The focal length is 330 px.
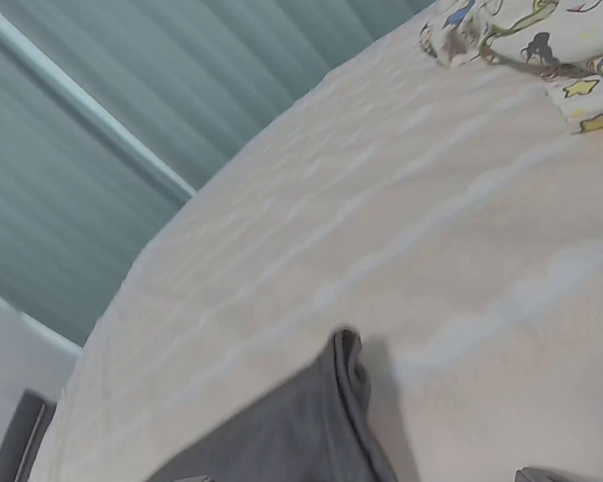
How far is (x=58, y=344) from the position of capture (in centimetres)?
201.3

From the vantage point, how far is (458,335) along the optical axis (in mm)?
114

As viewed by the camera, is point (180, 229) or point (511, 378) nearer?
point (511, 378)

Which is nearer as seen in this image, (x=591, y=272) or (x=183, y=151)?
(x=591, y=272)

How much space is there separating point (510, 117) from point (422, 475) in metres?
0.221

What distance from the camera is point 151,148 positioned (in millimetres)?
1498

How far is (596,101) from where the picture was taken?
12.9 centimetres

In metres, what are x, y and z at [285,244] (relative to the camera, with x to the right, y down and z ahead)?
(-0.014, 0.003, 0.295)

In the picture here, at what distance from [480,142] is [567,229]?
0.106 metres

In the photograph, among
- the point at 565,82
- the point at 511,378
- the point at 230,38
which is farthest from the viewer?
the point at 230,38

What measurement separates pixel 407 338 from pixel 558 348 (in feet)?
0.206

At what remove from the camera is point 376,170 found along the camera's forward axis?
272 mm

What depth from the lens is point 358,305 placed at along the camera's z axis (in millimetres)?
169

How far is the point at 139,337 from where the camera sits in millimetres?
474

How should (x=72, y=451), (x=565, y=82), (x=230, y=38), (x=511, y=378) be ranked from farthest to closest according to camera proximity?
(x=230, y=38)
(x=72, y=451)
(x=565, y=82)
(x=511, y=378)

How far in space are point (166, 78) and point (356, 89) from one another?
110.8 cm

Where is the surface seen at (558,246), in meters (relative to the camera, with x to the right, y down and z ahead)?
(0.101, -0.003, 0.108)

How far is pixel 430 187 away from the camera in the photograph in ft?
0.654

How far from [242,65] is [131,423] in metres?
1.390

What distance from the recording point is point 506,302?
10.9 centimetres

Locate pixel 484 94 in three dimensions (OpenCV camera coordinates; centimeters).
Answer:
(14.3, -12.7, 24.1)

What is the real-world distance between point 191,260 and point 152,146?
119.4 cm
